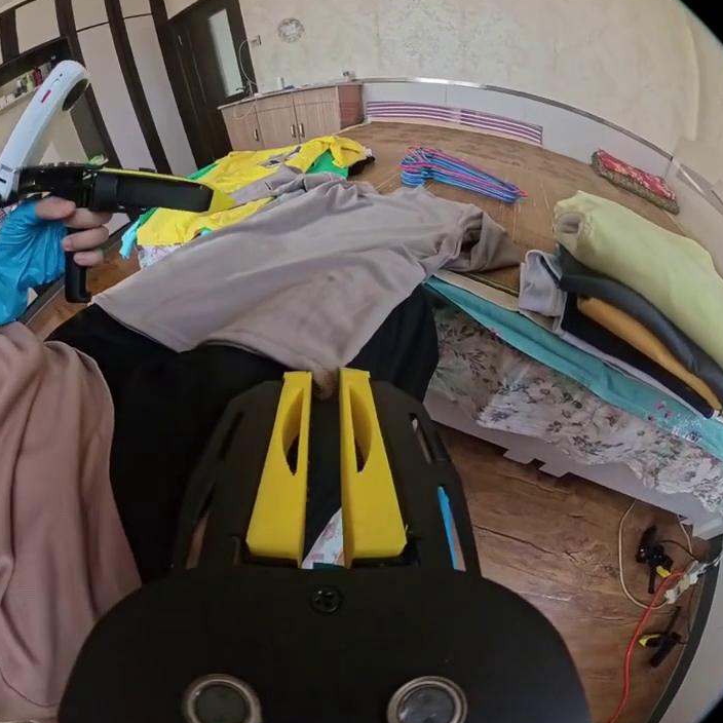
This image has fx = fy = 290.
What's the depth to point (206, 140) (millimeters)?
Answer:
About 2623 mm
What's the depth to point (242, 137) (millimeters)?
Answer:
About 2055 mm
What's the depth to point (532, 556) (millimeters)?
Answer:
About 653 mm
